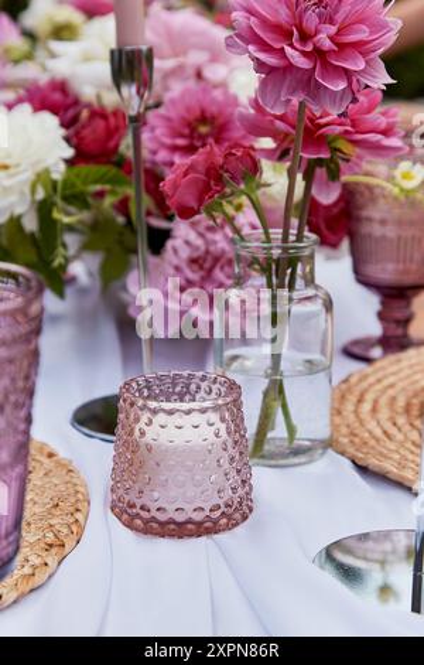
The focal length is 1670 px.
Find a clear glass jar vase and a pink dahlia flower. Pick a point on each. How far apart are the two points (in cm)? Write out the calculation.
Clear glass jar vase: pixel (277, 348), depth ≈ 89.9 cm
Pink dahlia flower: pixel (331, 136), depth ≈ 88.2 cm
Offset in the image plane ≈ 11.6 cm
Depth offset = 89.9 - 88.2 = 1.7 cm
Straight-line distance = √(offset in the image plane² + depth offset²) = √(11.6² + 1.7²) = 11.7 cm
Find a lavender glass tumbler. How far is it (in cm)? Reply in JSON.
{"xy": [181, 456], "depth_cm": 80.3}
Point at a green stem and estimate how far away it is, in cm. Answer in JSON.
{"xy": [277, 379], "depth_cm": 89.5}
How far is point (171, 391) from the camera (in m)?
0.859
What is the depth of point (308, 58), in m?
0.804
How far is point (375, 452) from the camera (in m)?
0.915
